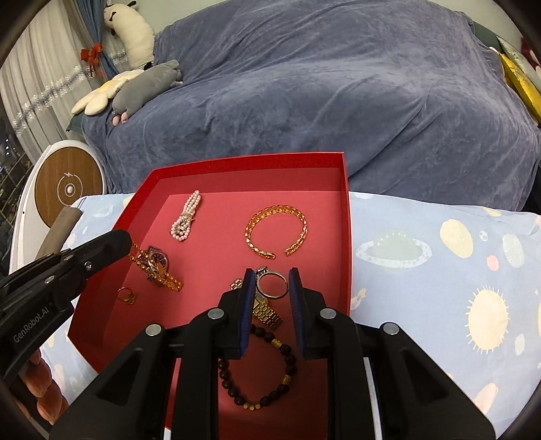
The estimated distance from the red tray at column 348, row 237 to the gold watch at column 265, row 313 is 79 mm.
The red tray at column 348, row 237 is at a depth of 124 mm.
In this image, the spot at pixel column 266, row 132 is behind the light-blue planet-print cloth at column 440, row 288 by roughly 467 mm.
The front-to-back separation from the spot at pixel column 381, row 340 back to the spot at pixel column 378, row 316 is 69 mm.
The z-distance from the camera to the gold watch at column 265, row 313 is 141 mm.
